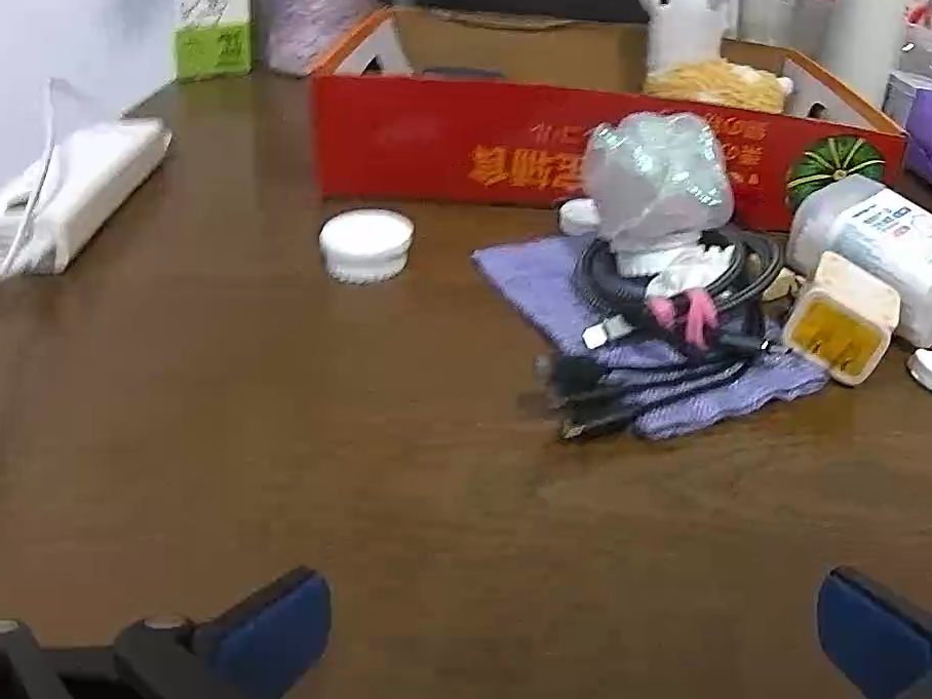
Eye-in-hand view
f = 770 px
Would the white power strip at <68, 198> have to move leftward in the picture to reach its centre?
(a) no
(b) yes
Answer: (a) no
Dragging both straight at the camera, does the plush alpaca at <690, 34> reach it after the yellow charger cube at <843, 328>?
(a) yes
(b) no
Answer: (a) yes
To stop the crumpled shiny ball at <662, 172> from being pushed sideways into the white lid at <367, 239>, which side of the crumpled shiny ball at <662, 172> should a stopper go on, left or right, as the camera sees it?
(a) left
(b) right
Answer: (a) left
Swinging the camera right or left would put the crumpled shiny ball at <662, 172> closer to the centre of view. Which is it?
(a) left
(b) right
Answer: (b) right
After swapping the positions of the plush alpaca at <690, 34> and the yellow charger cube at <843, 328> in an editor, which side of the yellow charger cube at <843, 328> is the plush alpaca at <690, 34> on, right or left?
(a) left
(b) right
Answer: (b) right
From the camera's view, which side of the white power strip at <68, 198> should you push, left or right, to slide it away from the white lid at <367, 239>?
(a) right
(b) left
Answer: (a) right
